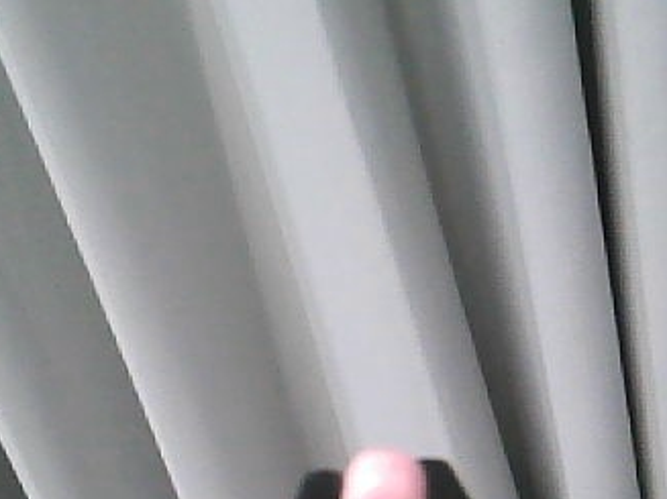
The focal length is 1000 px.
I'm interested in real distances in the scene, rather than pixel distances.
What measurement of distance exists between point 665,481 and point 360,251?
190 mm

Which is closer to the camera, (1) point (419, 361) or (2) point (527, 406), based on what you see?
(1) point (419, 361)

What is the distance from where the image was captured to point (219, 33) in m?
0.457

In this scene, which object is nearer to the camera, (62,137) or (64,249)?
(62,137)

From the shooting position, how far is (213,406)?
1.729ft

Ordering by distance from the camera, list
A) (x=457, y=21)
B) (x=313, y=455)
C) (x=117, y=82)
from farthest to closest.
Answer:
(x=313, y=455) > (x=117, y=82) > (x=457, y=21)

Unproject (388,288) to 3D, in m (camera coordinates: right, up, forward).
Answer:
(0.026, -0.018, 0.470)

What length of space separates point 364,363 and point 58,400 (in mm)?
175

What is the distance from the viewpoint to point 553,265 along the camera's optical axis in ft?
1.488

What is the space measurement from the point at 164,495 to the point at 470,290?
224 mm

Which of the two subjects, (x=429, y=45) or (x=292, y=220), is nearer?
(x=429, y=45)

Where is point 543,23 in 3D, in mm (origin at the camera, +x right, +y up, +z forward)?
(86, 92, 409)

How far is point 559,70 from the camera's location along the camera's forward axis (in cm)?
41.9

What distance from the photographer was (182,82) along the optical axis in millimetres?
470

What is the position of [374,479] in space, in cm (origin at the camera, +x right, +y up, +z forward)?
(0.4, -2.3, 9.8)

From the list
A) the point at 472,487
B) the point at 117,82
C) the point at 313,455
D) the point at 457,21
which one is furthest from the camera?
the point at 313,455

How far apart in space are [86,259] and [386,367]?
0.504 ft

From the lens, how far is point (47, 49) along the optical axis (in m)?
0.450

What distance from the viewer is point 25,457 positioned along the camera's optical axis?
55.5cm

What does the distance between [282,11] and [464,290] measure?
172 millimetres

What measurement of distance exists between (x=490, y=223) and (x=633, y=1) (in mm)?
127

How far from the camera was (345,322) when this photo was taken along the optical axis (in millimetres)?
496

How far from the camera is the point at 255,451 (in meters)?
0.546
